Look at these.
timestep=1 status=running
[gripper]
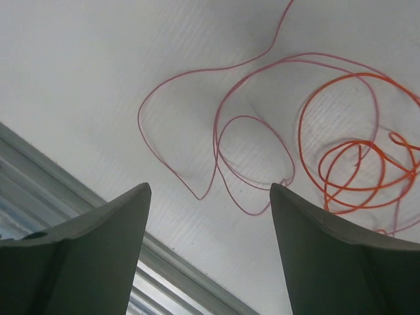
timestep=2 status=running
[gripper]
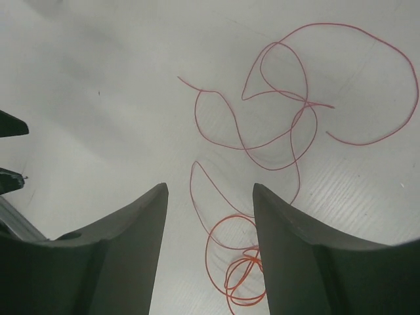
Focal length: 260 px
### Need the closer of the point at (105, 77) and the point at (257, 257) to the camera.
point at (257, 257)

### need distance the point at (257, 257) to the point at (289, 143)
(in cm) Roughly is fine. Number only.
14

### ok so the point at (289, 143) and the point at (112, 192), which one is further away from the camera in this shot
point at (112, 192)

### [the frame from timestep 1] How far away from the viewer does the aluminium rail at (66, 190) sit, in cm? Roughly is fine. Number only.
27

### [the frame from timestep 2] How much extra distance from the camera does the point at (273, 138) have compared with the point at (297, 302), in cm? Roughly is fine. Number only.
23

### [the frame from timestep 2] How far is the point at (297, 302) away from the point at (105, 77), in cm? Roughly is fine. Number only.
38

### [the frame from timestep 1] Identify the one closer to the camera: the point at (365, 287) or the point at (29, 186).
point at (365, 287)

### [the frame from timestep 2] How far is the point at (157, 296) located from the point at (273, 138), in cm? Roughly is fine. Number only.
28

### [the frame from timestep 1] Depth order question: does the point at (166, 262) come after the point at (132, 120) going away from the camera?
Yes.

